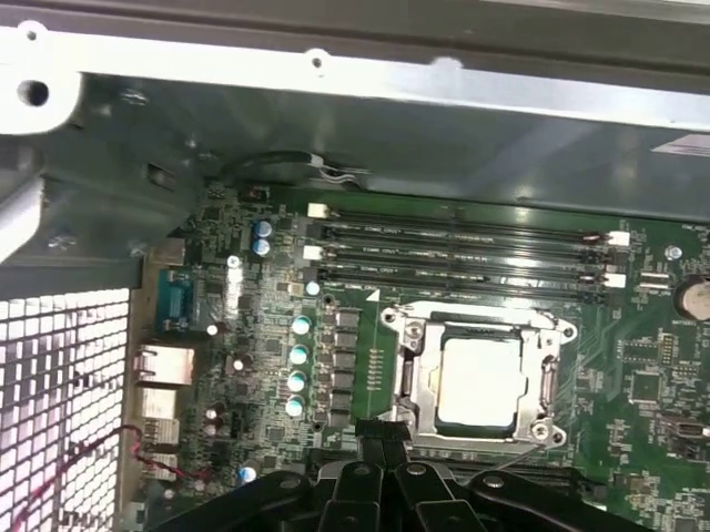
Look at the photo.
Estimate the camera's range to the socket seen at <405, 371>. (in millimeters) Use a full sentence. From the lens, the socket seen at <405, 371> is about 226 mm away.
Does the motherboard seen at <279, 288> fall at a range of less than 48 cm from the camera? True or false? True.
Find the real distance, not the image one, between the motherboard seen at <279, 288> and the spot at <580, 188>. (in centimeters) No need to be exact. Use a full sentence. Measured in 3D, the distance from the motherboard seen at <279, 288> to the spot at <580, 188> is 15 cm.
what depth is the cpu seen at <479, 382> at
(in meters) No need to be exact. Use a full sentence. The cpu seen at <479, 382> sits 0.22 m from the camera.
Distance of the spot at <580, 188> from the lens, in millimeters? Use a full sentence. The depth of the spot at <580, 188> is 188 mm.
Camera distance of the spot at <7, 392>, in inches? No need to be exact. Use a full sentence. The spot at <7, 392> sits 5 in from the camera.
